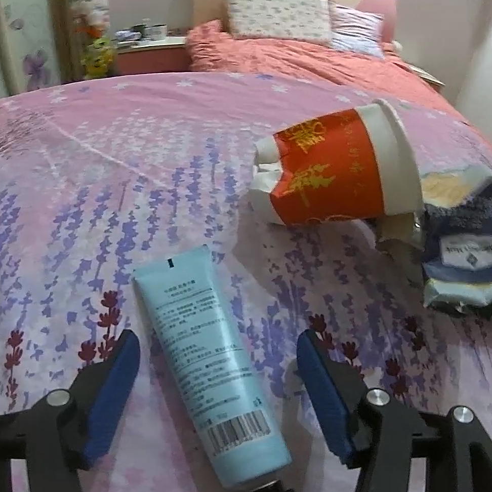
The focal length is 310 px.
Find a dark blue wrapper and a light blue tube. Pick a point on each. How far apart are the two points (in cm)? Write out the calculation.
Dark blue wrapper: at (470, 256), depth ≈ 10.3 cm
Light blue tube: at (210, 363), depth ≈ 10.8 cm
Offset across the image ≈ 11.8 cm
Depth offset = 10.8 − 10.3 = 0.5 cm
Straight-line distance = √(offset across the image² + depth offset²) = √(11.8² + 0.5²) = 11.8 cm
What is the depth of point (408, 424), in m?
0.061
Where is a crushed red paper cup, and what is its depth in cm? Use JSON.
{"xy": [339, 170], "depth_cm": 12.9}
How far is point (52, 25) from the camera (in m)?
1.330
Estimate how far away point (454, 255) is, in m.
0.106
